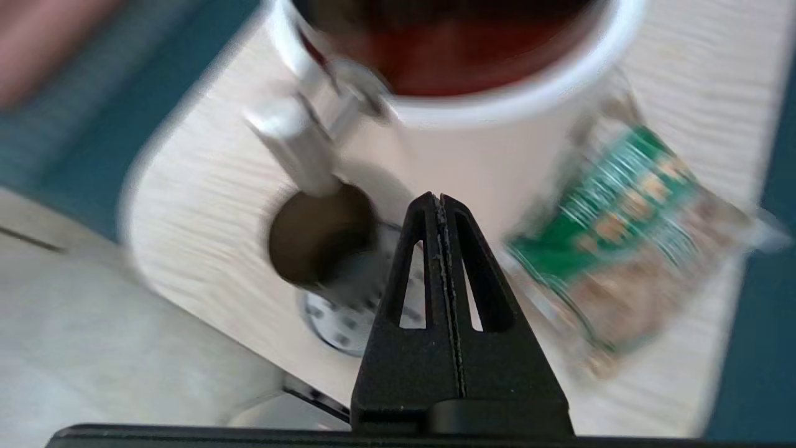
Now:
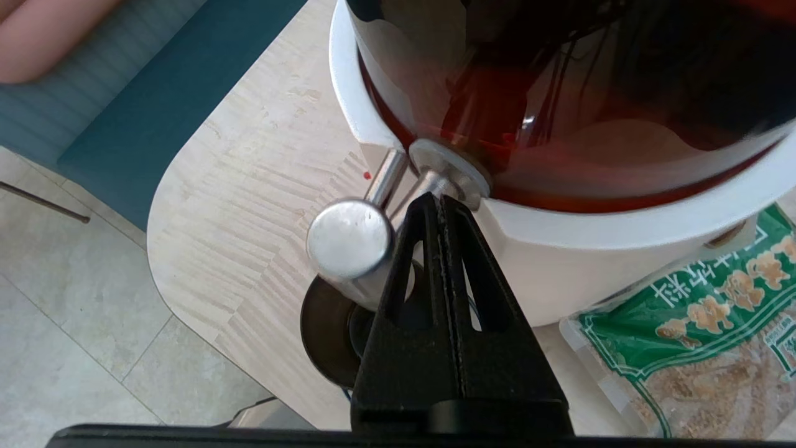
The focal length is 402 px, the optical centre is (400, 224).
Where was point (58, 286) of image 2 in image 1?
[36, 319]
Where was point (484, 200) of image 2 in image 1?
[383, 98]
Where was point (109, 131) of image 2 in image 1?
[85, 154]
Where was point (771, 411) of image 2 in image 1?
[666, 300]
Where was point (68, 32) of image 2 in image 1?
[42, 60]
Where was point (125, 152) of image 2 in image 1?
[102, 172]
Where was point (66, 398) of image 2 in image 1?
[46, 432]
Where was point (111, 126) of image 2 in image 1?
[87, 149]
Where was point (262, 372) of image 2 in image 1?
[240, 335]
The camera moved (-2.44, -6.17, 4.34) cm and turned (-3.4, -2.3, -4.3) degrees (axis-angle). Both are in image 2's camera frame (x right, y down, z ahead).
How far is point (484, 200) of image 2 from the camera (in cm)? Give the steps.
Match in image 1: (383, 98)
Lens distortion: small
Without the rotation = (383, 98) rotated by (3.4, 2.3, 4.3) degrees = (410, 71)
Shift in y = 71 - 200 = -129 px
Pixels from centre = 71 - 224 = -153 px
Depth = (focal length * move down - pixels from centre * move ahead) / shift = (402 * (-6.17) - (-153) * 4.34) / (-129) = (-2480.34 - (-664.02)) / (-129) = -1816.32 / (-129) = 14.1 cm
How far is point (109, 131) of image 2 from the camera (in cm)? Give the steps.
Match in image 1: (85, 154)
Lens distortion: small
Without the rotation = (85, 154) rotated by (3.4, 2.3, 4.3) degrees = (113, 109)
Shift in y = 109 - 131 = -22 px
Pixels from centre = 109 - 224 = -115 px
Depth = (focal length * move down - pixels from centre * move ahead) / shift = (402 * (-6.17) - (-115) * 4.34) / (-22) = (-2480.34 - (-499.1)) / (-22) = -1981.24 / (-22) = 90.1 cm
